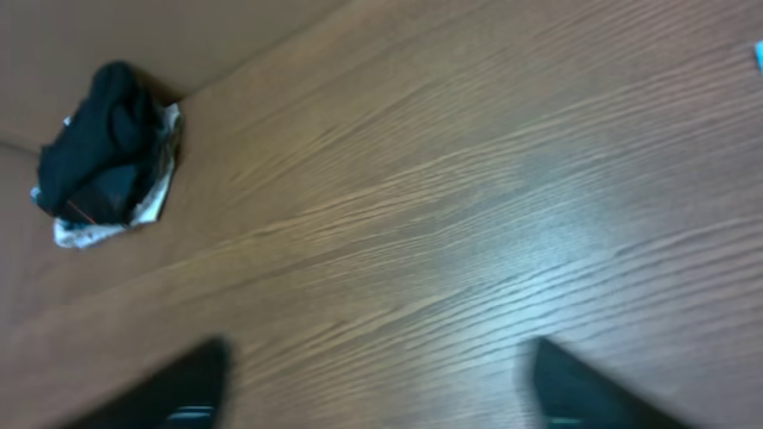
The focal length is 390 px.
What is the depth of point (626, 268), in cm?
34.8
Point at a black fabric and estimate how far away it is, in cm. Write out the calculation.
Position in the image: (97, 171)
Edge pixels: (64, 218), (146, 90)
Apparent size = sqrt((146 - 64)**2 + (218 - 90)**2) = 152 px
Actual size ~ 27.5 cm
Distance = focal length * actual size / apparent size = 390 * 27.5 / 152 = 70.6 cm
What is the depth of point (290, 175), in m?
0.588
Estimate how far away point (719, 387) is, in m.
0.294
